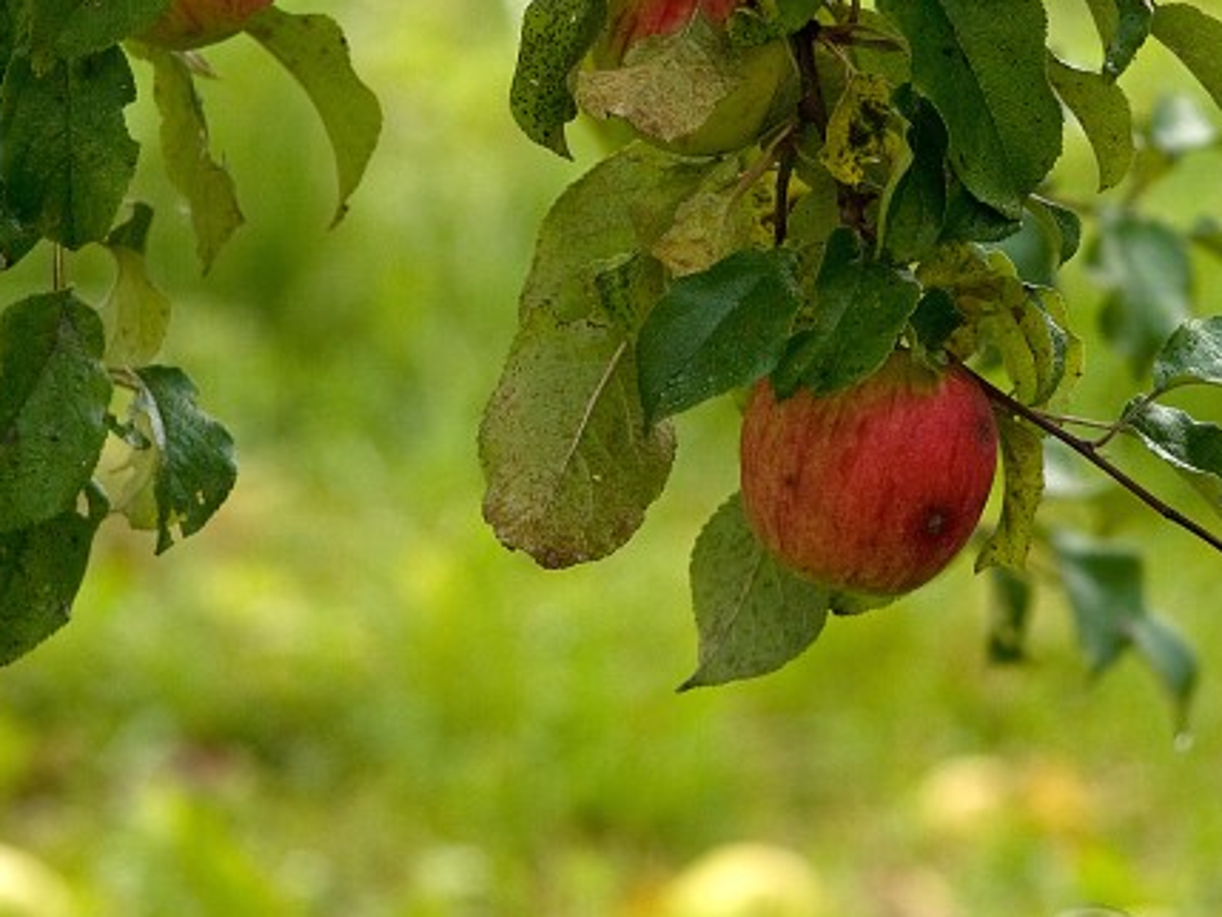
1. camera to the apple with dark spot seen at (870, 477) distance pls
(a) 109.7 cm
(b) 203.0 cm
a
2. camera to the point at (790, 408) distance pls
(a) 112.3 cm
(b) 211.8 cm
a
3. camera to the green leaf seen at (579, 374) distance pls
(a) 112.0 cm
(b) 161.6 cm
a
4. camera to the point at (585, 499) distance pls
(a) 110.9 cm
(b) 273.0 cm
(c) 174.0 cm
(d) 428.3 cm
a
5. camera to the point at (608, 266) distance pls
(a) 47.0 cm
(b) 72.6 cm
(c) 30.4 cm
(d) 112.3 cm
d
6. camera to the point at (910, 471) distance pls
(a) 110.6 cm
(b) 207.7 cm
a
